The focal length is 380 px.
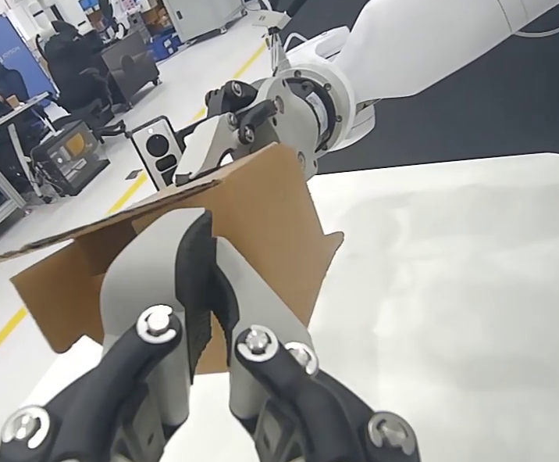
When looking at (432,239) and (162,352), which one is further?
(432,239)

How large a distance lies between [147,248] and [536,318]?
0.359 meters

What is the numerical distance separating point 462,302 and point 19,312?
6.830 ft

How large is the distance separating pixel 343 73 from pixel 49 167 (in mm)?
2924

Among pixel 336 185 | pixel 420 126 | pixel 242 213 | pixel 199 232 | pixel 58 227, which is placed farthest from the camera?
pixel 58 227

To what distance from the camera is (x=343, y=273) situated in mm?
451

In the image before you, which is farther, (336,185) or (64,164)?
(64,164)

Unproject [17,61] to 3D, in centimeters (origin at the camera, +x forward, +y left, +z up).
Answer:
(460.5, 361.4, 240.2)

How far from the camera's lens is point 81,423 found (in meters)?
0.061

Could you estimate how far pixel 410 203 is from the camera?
0.505 meters

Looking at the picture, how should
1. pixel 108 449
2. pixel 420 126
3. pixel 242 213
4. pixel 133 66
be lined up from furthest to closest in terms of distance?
pixel 133 66 > pixel 420 126 > pixel 242 213 > pixel 108 449

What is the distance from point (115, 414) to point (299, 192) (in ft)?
0.506

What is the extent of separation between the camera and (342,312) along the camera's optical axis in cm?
41.1

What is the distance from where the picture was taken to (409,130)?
1.121 metres

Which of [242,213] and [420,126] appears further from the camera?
[420,126]

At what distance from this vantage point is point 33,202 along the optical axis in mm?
2885

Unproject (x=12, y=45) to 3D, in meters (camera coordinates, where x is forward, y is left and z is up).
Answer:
(4.549, 3.662, 2.605)

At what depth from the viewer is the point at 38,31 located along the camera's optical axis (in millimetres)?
3667

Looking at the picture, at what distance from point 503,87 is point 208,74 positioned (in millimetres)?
3612

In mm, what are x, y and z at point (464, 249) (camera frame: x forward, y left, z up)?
(425, -191, -20)

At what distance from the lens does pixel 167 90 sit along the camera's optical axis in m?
4.194

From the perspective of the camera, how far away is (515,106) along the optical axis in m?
1.008

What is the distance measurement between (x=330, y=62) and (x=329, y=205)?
25.5 centimetres
